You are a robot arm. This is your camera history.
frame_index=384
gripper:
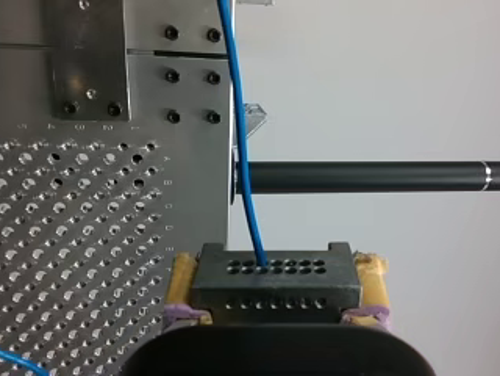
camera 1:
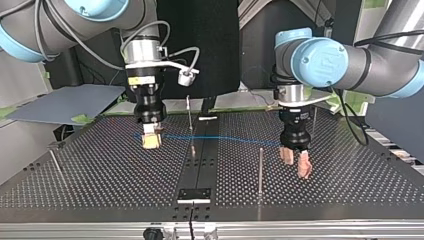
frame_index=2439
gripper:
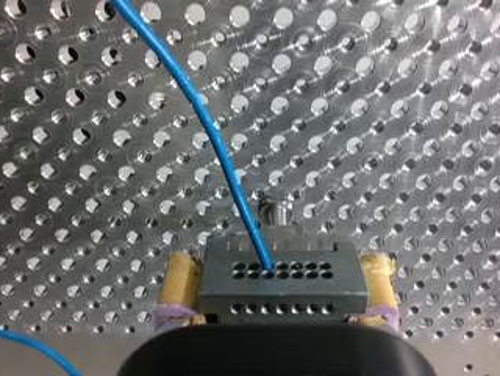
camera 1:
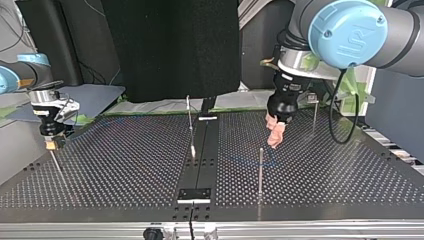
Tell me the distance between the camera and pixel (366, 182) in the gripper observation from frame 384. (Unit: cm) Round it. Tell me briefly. 44 cm, roughly.
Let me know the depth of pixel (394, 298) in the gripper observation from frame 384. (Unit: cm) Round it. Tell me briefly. Approximately 51 cm.
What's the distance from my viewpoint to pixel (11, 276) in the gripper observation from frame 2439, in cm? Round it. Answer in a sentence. The camera is 29 cm from pixel (11, 276) in the gripper observation from frame 2439.
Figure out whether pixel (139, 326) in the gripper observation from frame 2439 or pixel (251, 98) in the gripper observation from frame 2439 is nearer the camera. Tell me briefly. Looks like pixel (251, 98) in the gripper observation from frame 2439.
